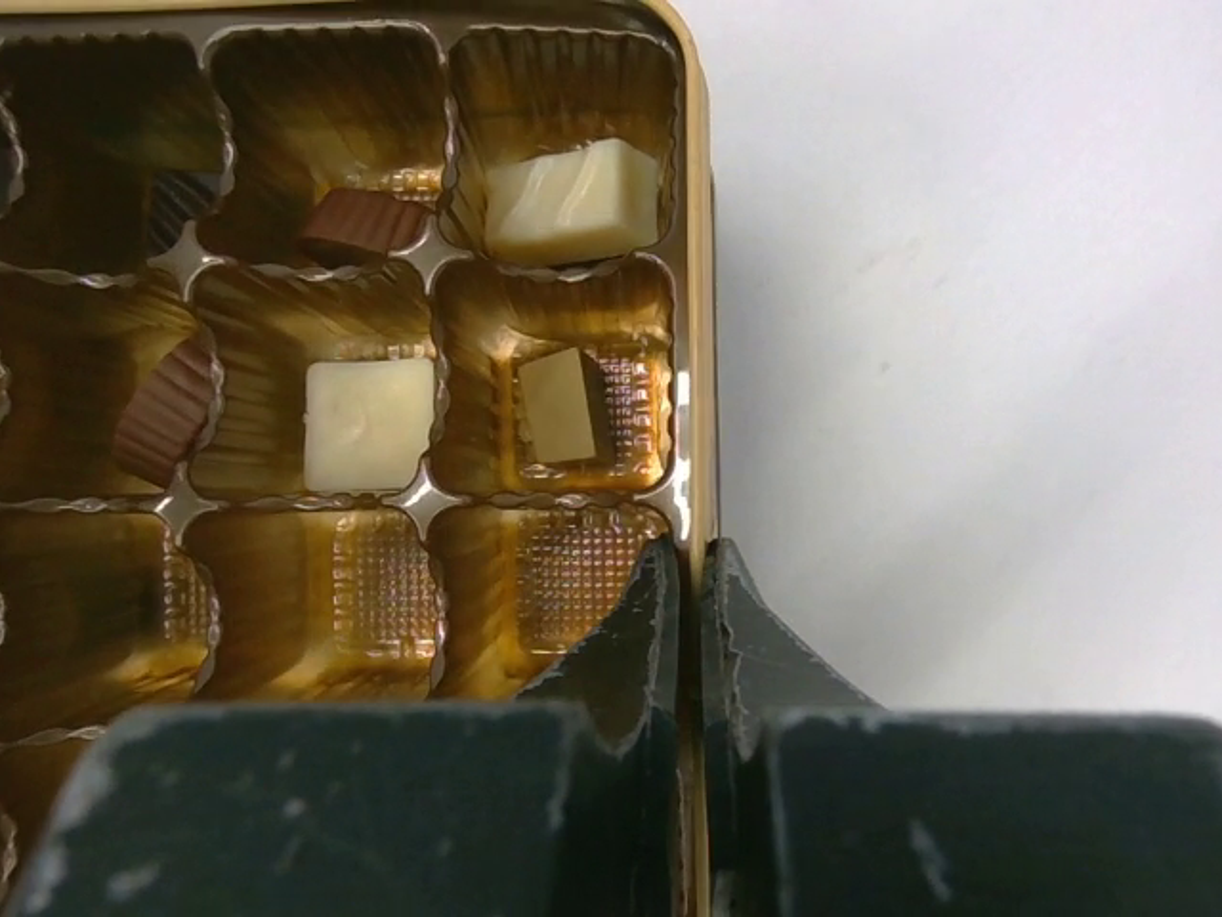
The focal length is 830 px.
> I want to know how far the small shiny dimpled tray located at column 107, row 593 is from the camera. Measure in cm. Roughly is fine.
The depth is 18 cm.
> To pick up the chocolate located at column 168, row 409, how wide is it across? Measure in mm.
16 mm or so.
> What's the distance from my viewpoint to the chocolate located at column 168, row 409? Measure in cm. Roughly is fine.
I'd say 17 cm.
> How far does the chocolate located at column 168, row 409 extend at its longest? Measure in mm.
29 mm end to end.
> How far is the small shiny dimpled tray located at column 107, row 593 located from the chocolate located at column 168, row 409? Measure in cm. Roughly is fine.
Just about 4 cm.
